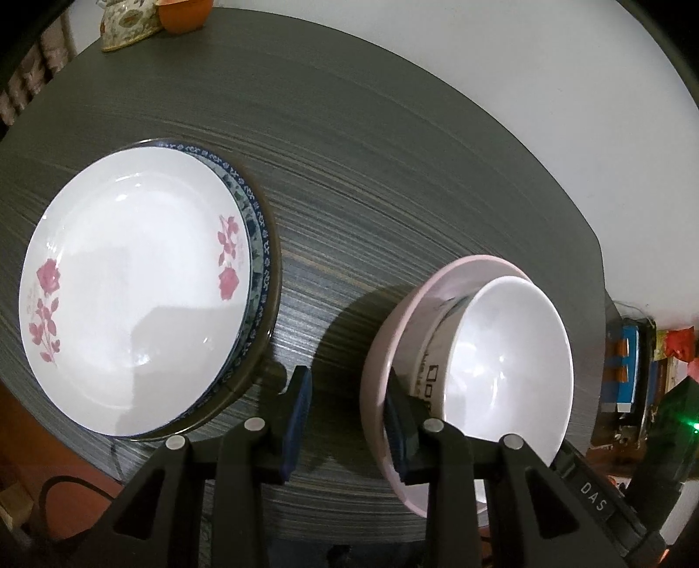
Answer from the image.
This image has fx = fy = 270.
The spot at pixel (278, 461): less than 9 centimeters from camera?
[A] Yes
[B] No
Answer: A
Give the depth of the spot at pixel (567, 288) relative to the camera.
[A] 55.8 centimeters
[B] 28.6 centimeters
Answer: B
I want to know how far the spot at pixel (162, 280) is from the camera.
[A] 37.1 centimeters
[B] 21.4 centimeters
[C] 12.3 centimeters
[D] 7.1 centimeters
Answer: C
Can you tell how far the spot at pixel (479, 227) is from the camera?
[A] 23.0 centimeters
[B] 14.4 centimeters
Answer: A
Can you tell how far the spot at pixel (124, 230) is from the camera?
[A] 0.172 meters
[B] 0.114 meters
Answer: B
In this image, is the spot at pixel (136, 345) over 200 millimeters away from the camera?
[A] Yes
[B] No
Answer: B
